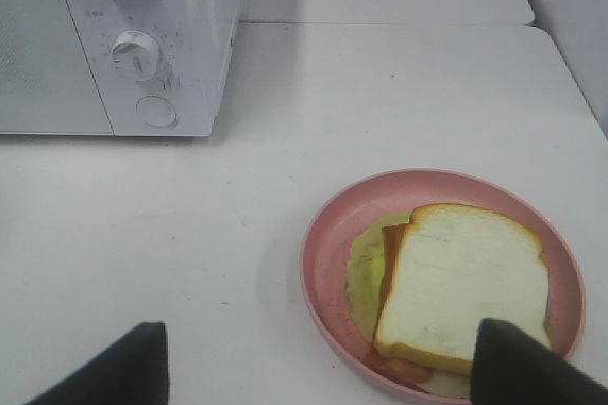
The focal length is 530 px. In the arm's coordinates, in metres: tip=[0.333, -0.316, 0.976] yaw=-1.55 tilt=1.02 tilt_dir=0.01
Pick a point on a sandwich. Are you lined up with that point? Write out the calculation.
Sandwich: at (458, 288)
Spot straight below the gripper: below the image
Error right in the image ~ 0.102 m
Error up in the image ~ 0.132 m
Image right, in the arm's axes = (cos(yaw), sin(yaw)) = (cos(-1.55), sin(-1.55)) = (0.021, -1.000)
Image up, in the arm's axes = (-sin(yaw), cos(yaw)) = (1.000, 0.021)
Move = error right * image right + error up * image up = 0.102 * (0.021, -1.000) + 0.132 * (1.000, 0.021) = (0.134, -0.099) m
Goal = tip + move = (0.333, -0.316) + (0.134, -0.099) = (0.467, -0.415) m
Length of the move = sqrt(0.134**2 + (-0.099)**2) = 0.167 m
Lined up (within 0.02 m)? 0.167 >= 0.02, so no
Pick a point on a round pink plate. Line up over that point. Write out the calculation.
Round pink plate: at (332, 235)
Spot straight below the gripper: below the image
Error right in the image ~ 0.021 m
Error up in the image ~ 0.208 m
Image right, in the arm's axes = (cos(yaw), sin(yaw)) = (cos(-1.55), sin(-1.55)) = (0.021, -1.000)
Image up, in the arm's axes = (-sin(yaw), cos(yaw)) = (1.000, 0.021)
Move = error right * image right + error up * image up = 0.021 * (0.021, -1.000) + 0.208 * (1.000, 0.021) = (0.208, -0.017) m
Goal = tip + move = (0.333, -0.316) + (0.208, -0.017) = (0.541, -0.333) m
Length of the move = sqrt(0.208**2 + (-0.017)**2) = 0.209 m
Lined up before the move (within 0.02 m)? 0.209 >= 0.02, so no
